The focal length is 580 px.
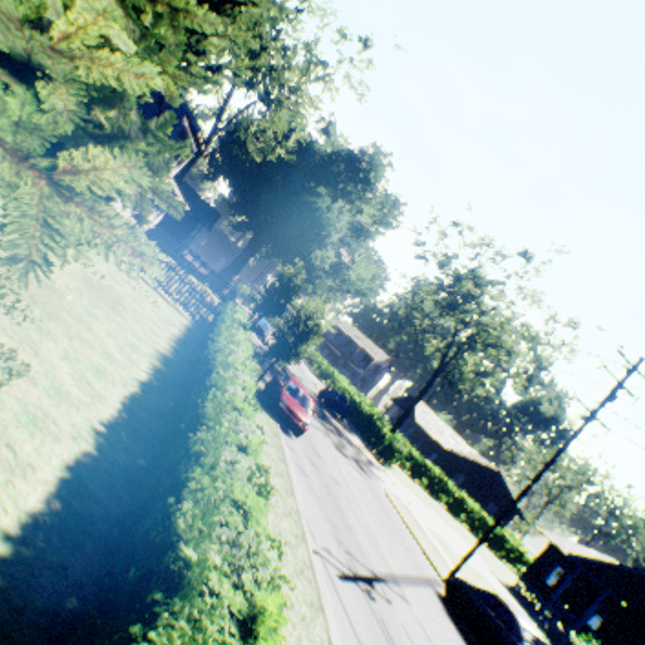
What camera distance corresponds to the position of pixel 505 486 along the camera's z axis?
70.3 metres

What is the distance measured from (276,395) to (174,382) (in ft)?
29.1

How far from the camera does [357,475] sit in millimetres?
30713

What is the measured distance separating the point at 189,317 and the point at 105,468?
2183cm

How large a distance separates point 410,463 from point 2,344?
54542 millimetres

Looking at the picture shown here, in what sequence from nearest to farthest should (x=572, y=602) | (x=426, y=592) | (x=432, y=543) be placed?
(x=426, y=592), (x=432, y=543), (x=572, y=602)

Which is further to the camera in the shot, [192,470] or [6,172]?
[192,470]

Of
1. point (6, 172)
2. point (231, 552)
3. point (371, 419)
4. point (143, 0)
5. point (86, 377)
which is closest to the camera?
point (6, 172)

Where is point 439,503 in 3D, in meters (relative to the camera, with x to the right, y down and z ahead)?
(11.02, 17.39, 60.97)

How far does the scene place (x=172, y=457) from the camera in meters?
8.60

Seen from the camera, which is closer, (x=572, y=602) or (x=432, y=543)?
(x=432, y=543)

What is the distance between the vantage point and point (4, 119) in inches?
117

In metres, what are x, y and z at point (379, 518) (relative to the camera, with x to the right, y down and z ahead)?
(2.15, 7.92, 25.43)

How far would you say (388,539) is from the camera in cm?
2299

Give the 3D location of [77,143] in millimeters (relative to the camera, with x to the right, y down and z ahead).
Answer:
(-2117, -1541, 4712)

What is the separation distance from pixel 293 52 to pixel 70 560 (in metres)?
51.9

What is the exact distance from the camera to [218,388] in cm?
1131

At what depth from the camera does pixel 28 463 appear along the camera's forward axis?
739 cm

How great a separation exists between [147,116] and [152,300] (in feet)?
43.6

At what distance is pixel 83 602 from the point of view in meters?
6.23

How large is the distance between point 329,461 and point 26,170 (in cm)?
2558

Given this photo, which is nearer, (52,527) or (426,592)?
(52,527)

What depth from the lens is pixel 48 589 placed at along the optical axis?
5.94 meters
